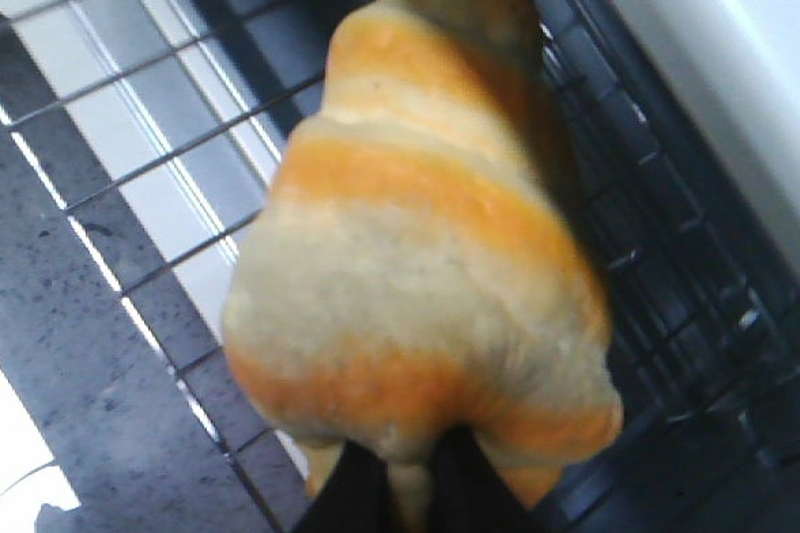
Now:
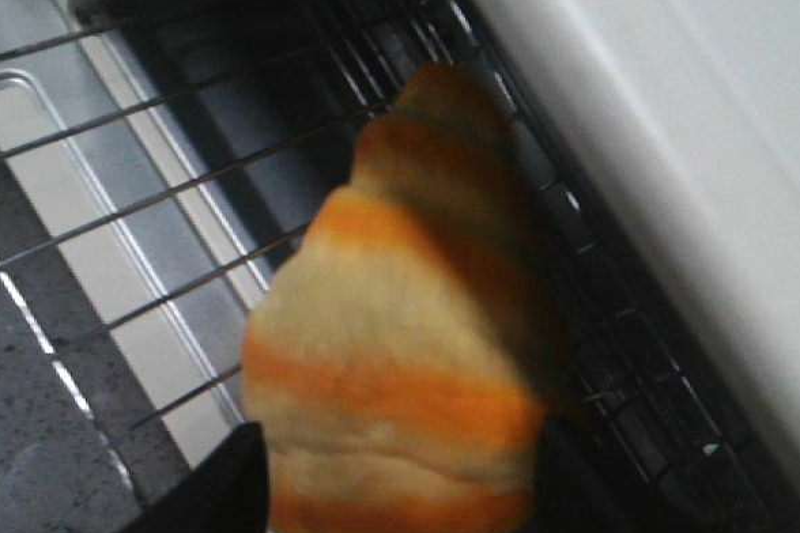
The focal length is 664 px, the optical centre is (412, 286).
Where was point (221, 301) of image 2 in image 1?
[228, 157]
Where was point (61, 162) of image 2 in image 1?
[62, 25]
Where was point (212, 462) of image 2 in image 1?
on the gripper
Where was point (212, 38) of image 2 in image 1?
out of view
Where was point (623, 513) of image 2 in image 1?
on the gripper
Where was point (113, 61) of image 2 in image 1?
out of view
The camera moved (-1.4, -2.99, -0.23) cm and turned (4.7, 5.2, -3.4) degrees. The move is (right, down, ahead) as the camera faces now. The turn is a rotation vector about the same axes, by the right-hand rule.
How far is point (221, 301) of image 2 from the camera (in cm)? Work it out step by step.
Match in image 1: (228, 157)
Lens distortion: small
Without the rotation = (228, 157) rotated by (-4.7, -5.2, 3.4) degrees = (171, 197)
Parallax in y = 197 − 301 = -104 px
Pixels from centre = 197 − 286 = -89 px
Depth = (focal length × move down − pixels from centre × move ahead) / parallax = (664 × (-2.99) − (-89) × (-0.23)) / (-104) = (-1985.36 − 20.47) / (-104) = -2005.83 / (-104) = 19.3 cm
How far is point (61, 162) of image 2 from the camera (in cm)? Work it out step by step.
Match in image 1: (62, 25)
Lens distortion: small
Without the rotation = (62, 25) rotated by (-4.7, -5.2, 3.4) degrees = (8, 52)
Parallax in y = 52 − 162 = -110 px
Pixels from centre = 52 − 286 = -234 px
Depth = (focal length × move down − pixels from centre × move ahead) / parallax = (664 × (-2.99) − (-234) × (-0.23)) / (-110) = (-1985.36 − 53.82) / (-110) = -2039.18 / (-110) = 18.5 cm
